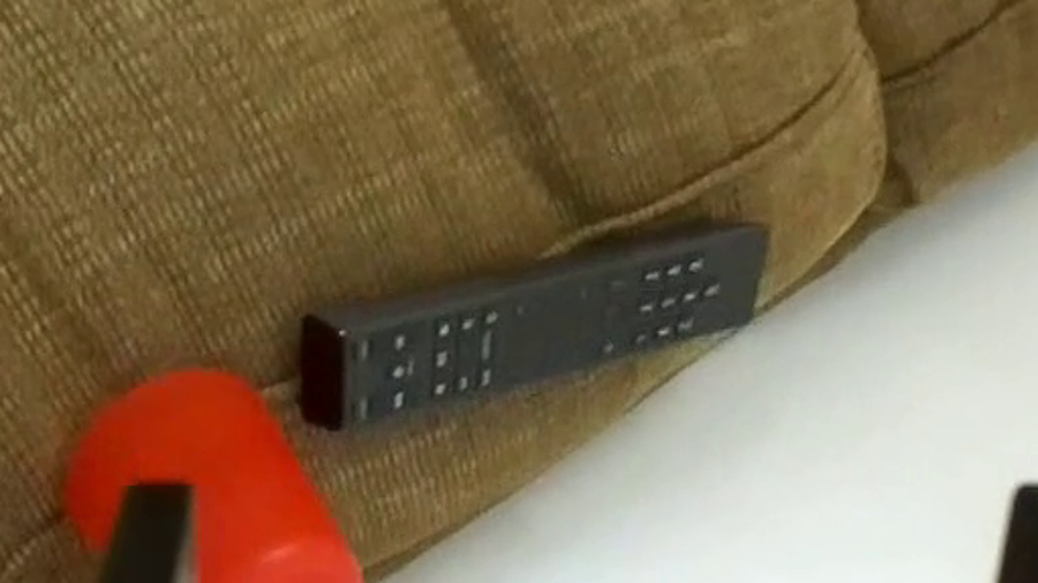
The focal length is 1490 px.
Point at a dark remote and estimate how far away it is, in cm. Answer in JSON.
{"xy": [541, 324], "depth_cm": 52.0}
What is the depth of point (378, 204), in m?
0.504
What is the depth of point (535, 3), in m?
0.513
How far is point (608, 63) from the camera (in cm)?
51.7
